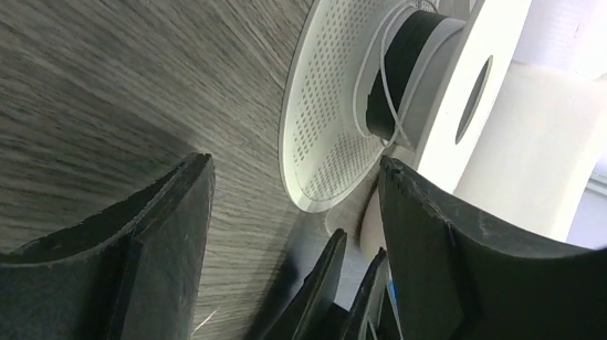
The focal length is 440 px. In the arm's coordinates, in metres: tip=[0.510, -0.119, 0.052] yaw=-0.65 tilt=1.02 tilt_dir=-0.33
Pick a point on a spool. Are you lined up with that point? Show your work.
Spool: at (348, 66)
Spot straight below the gripper: (221, 132)
Error right in the picture: about 0.100 m
Error up in the picture: about -0.018 m (measured in the arm's xy plane; from this camera angle, the point appears above the landing spot)
Picture right, in the arm's axes = (cos(yaw), sin(yaw)) = (cos(-0.65), sin(-0.65)) = (0.796, -0.605)
Picture up, in the arm's axes = (-sin(yaw), cos(yaw)) = (0.605, 0.796)
Move = error right * picture right + error up * picture up = 0.100 * (0.796, -0.605) + (-0.018) * (0.605, 0.796) = (0.069, -0.075) m
New position = tip + move = (0.510, -0.119) + (0.069, -0.075) = (0.579, -0.194) m
Distance to move = sqrt(0.069^2 + (-0.075)^2) = 0.102 m
Lined up (within 0.02 m)? 0.102 >= 0.02, so no
